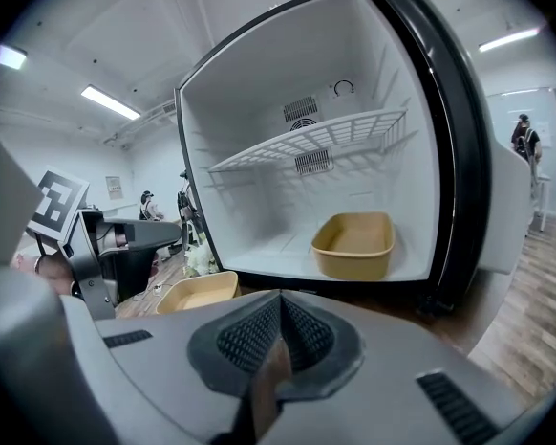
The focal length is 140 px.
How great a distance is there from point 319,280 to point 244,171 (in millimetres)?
330

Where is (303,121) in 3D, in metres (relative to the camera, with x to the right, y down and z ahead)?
(0.063, -0.259, 0.321)

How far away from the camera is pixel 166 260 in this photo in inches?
108.17

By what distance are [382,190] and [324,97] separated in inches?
10.85

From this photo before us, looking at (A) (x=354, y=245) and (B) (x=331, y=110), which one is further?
(B) (x=331, y=110)

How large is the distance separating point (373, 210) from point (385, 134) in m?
0.181

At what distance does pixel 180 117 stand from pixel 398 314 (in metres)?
0.530

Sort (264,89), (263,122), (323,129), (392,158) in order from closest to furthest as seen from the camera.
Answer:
(323,129) < (392,158) < (264,89) < (263,122)

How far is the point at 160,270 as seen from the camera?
2331 mm

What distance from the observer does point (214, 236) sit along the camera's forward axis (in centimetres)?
30.3

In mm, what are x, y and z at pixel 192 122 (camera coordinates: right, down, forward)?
(-186, -215, 249)

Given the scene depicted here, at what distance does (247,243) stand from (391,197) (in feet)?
1.211

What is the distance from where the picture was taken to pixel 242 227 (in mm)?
371

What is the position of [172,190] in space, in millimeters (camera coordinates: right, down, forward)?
(-2678, -788, 3177)

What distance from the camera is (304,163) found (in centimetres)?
36.8

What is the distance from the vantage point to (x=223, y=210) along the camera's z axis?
12.75 inches

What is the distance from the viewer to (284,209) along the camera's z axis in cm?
43.6

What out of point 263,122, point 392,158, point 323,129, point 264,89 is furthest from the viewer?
point 263,122

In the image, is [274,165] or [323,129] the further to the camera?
[274,165]

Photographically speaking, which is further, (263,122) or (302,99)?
(263,122)

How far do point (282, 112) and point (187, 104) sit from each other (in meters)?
0.241

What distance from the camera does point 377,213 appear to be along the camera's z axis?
256 mm

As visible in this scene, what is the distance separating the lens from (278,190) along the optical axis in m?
0.426
